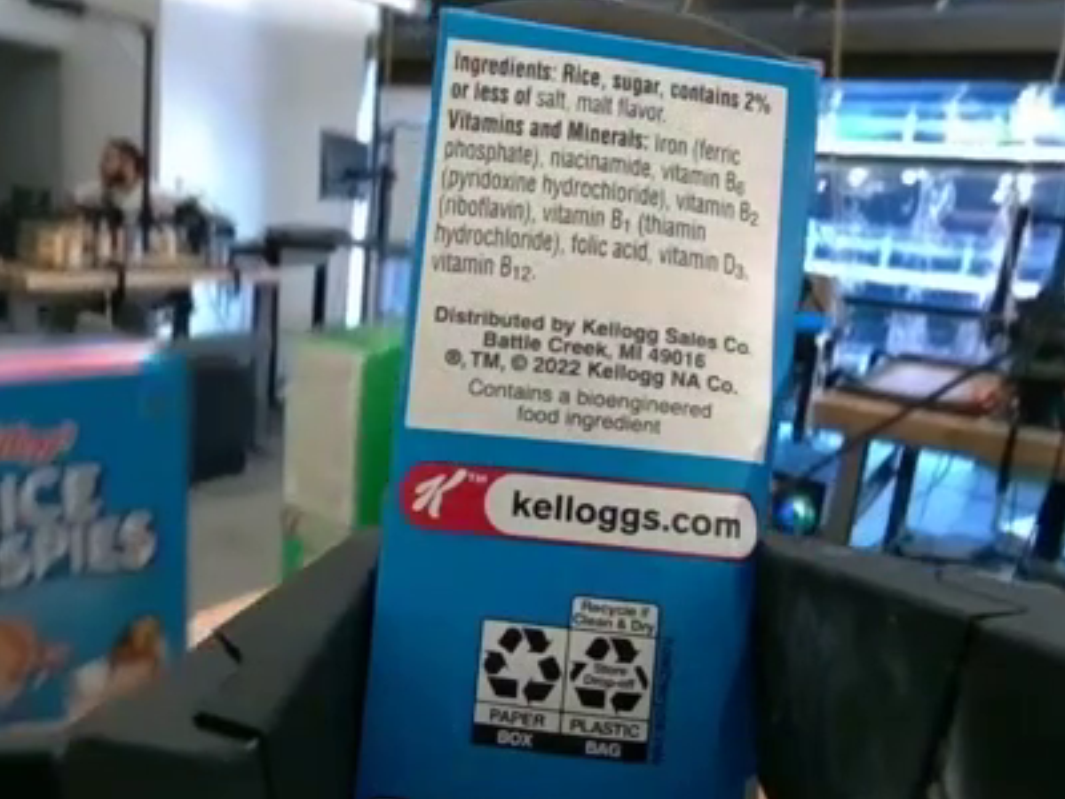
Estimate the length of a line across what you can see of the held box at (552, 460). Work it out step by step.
Physical size ≈ 3.9 cm
Endpoints: (396, 447), (767, 479)
Size in the image = √((767 - 396)² + (479 - 447)²) = 372 px
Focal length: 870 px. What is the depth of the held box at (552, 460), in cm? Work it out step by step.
Depth = focal length · physical size / size in the image = 870 · 3.9 / 372 = 9.1 cm
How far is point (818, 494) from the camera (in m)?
2.887
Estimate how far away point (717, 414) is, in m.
0.091
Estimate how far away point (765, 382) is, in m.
0.092
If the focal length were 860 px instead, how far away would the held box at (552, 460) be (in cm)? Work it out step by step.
Depth = focal length · physical size / size in the image = 860 · 3.9 / 372 = 9.0 cm
